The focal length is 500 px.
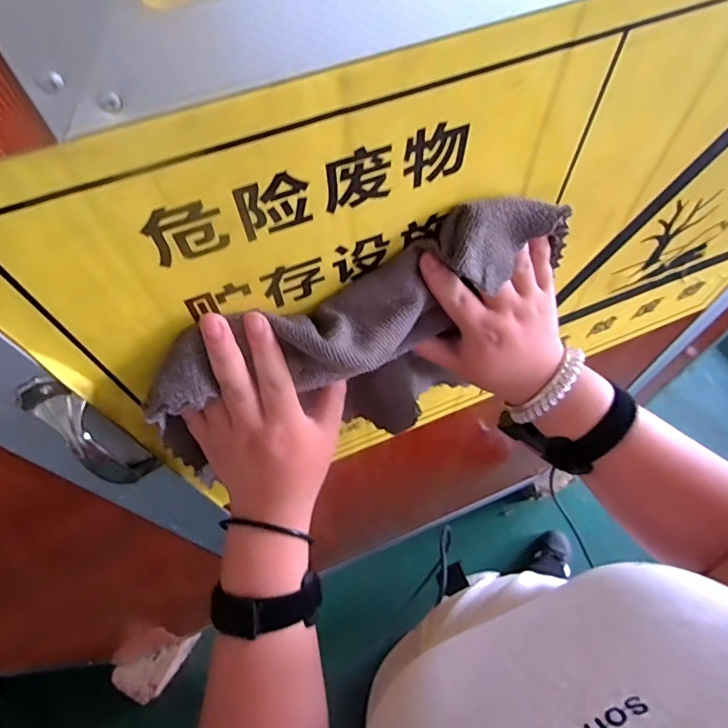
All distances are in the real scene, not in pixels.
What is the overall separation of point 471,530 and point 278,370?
131.5cm

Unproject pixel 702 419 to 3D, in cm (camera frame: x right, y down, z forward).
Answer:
(107.1, 17.5, 157.8)

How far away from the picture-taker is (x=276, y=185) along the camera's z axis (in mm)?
205

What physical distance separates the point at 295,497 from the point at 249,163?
21.4cm

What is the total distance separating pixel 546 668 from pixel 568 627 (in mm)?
25

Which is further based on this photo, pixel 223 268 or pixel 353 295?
pixel 353 295

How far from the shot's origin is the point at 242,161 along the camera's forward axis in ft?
0.628

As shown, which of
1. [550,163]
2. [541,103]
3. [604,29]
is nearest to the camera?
[604,29]

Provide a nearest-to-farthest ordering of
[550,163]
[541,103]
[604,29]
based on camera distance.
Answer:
[604,29] < [541,103] < [550,163]

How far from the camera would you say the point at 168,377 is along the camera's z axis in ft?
0.849

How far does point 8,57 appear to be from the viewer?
135 millimetres

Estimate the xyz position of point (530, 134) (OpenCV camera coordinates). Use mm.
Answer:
(81, -111, 242)

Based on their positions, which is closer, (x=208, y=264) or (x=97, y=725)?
(x=208, y=264)

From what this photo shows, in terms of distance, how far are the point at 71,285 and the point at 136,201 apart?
0.050 metres

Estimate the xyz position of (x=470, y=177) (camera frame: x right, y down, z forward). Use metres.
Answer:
(0.052, -0.092, 0.246)

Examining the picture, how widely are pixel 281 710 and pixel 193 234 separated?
0.958 ft

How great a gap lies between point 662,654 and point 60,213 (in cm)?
30.8

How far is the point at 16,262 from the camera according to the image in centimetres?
19.0

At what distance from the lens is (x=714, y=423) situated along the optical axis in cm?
156.5

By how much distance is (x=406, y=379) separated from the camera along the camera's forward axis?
15.15 inches

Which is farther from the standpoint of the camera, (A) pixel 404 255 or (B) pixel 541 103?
(A) pixel 404 255

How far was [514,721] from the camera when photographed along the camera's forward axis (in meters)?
0.222

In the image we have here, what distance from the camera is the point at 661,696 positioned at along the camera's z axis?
20.6cm
